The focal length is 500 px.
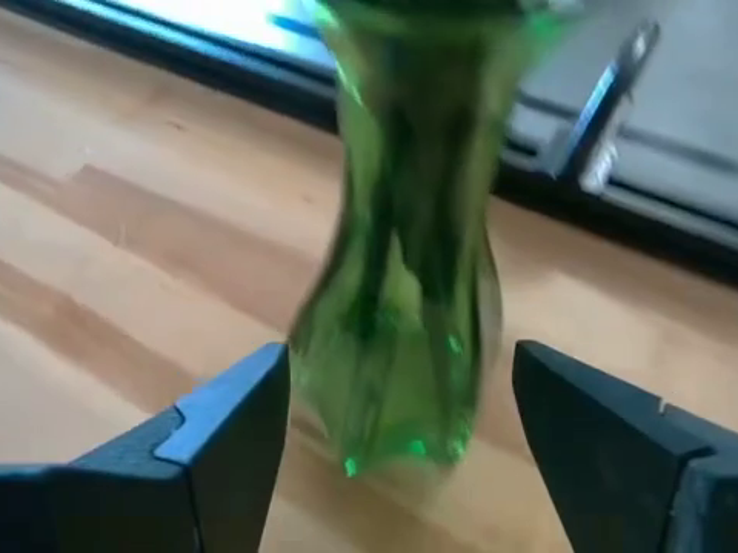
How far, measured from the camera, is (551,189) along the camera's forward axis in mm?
205

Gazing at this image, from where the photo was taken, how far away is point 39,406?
0.15 meters

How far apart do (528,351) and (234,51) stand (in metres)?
0.22

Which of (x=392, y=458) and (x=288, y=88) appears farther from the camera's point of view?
(x=288, y=88)

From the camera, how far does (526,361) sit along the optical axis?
98 mm

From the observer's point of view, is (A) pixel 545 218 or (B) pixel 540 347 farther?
(A) pixel 545 218

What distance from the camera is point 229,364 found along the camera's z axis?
0.543ft

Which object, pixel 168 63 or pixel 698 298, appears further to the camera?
pixel 168 63

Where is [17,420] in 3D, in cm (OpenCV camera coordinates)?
(-10.9, 4.5, 15.2)

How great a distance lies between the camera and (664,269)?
195 mm

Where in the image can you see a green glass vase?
[397, 307]

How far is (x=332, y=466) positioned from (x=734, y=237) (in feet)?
0.55

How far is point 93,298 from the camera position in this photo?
17.8cm

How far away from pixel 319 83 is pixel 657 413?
208 mm

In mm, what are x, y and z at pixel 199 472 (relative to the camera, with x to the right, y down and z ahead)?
(-21, 24, 60)

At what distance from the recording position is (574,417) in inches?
3.18

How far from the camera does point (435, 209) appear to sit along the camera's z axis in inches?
4.01

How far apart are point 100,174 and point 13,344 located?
8.4 cm
